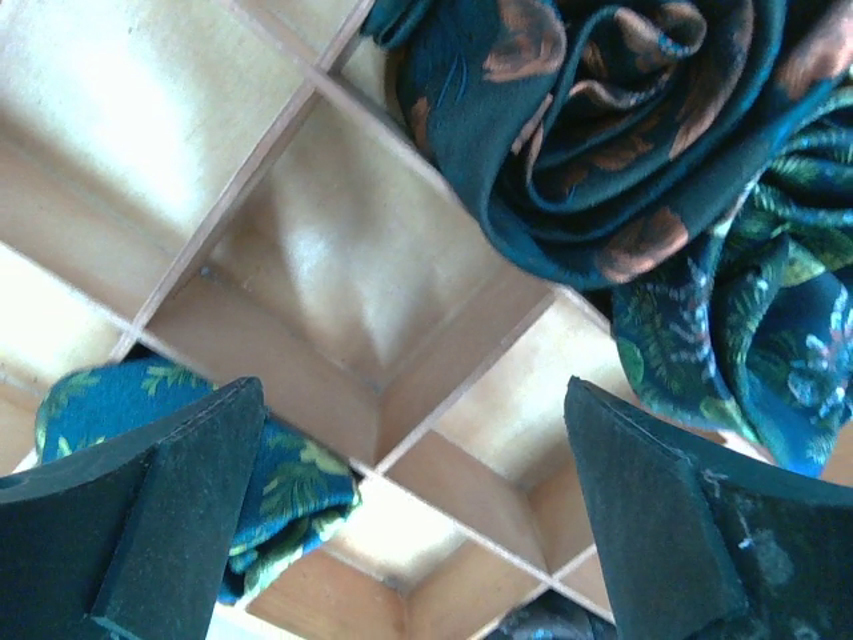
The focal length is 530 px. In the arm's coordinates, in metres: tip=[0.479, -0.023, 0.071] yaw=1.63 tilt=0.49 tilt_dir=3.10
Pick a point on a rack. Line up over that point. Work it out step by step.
Rack: pixel (149, 154)
Where the gripper would land: (407, 325)
Error right in the image: about -0.082 m
Error up in the image: about 0.062 m
Image right, in the arm's axes = (cos(yaw), sin(yaw)) = (cos(1.63), sin(1.63)) = (-0.059, 0.998)
Image up, in the arm's axes = (-sin(yaw), cos(yaw)) = (-0.998, -0.059)
Move = error right * image right + error up * image up = -0.082 * (-0.059, 0.998) + 0.062 * (-0.998, -0.059) = (-0.057, -0.085) m
New position = tip + move = (0.479, -0.023) + (-0.057, -0.085) = (0.422, -0.108) m
Distance to move = sqrt((-0.057)^2 + (-0.085)^2) = 0.102 m
Lined up before the move (within 0.02 m)? 0.102 >= 0.02, so no
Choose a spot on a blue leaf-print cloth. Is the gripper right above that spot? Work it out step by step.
Blue leaf-print cloth: pixel (303, 492)
Where the gripper would land: (407, 325)
Error right in the image: about -0.030 m
Error up in the image: about -0.023 m
Image right, in the arm's axes = (cos(yaw), sin(yaw)) = (cos(1.63), sin(1.63)) = (-0.059, 0.998)
Image up, in the arm's axes = (-sin(yaw), cos(yaw)) = (-0.998, -0.059)
Move = error right * image right + error up * image up = -0.030 * (-0.059, 0.998) + (-0.023) * (-0.998, -0.059) = (0.025, -0.029) m
New position = tip + move = (0.479, -0.023) + (0.025, -0.029) = (0.504, -0.052) m
Distance to move = sqrt(0.025^2 + (-0.029)^2) = 0.038 m
Lined up (within 0.02 m)? 0.038 >= 0.02, so no
